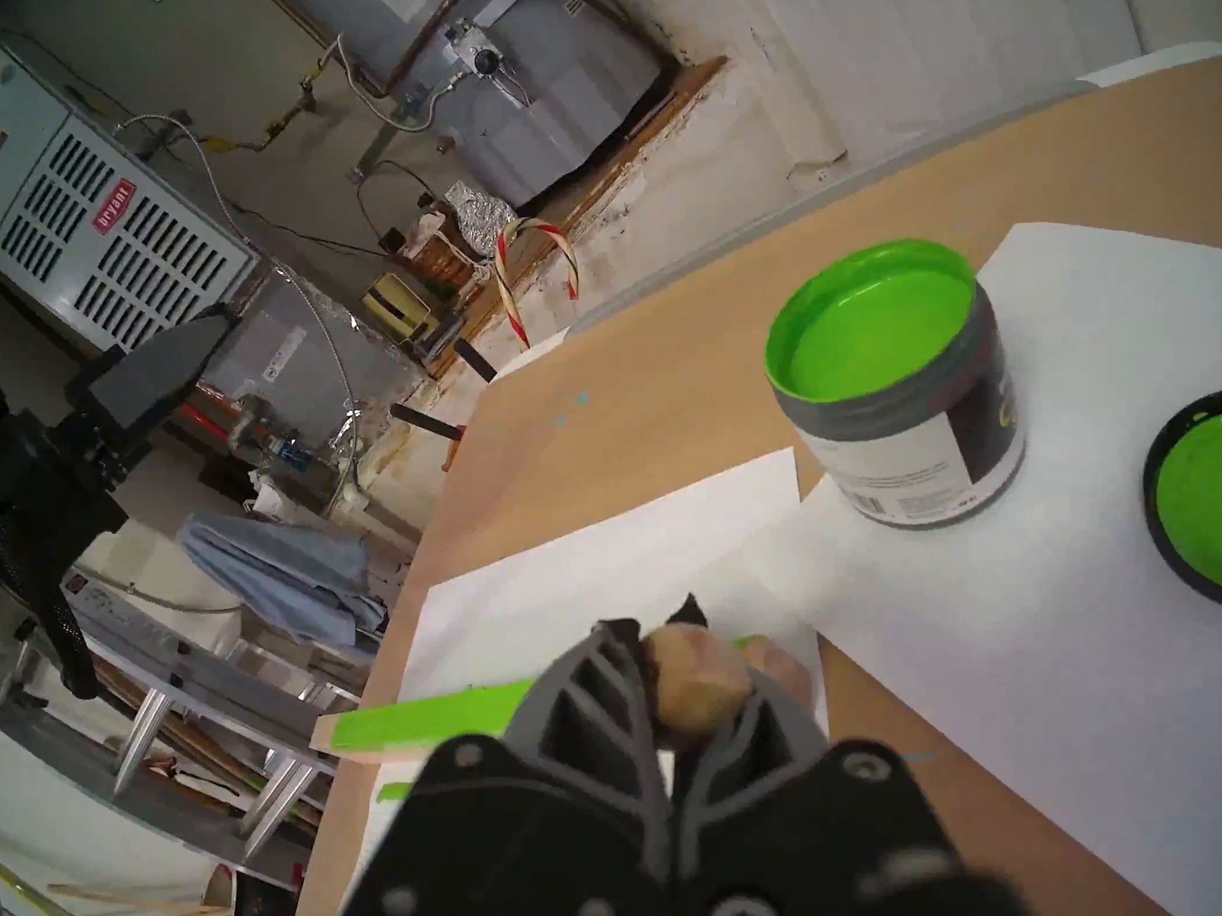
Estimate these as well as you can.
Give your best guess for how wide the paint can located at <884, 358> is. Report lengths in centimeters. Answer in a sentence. The span of the paint can located at <884, 358> from edge to edge is 6.4 centimeters.
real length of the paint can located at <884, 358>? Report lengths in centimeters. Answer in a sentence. The maximum extent of the paint can located at <884, 358> is roughly 9.9 centimeters.
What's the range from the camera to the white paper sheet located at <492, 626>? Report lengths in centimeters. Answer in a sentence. The distance between the lens and the white paper sheet located at <492, 626> is 32.8 centimeters.
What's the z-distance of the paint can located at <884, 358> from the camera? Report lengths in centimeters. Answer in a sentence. In this image, the depth of the paint can located at <884, 358> is roughly 16.2 centimeters.
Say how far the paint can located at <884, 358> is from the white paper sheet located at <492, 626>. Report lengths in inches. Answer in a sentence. The straight-line distance between the paint can located at <884, 358> and the white paper sheet located at <492, 626> is 10.4 inches.
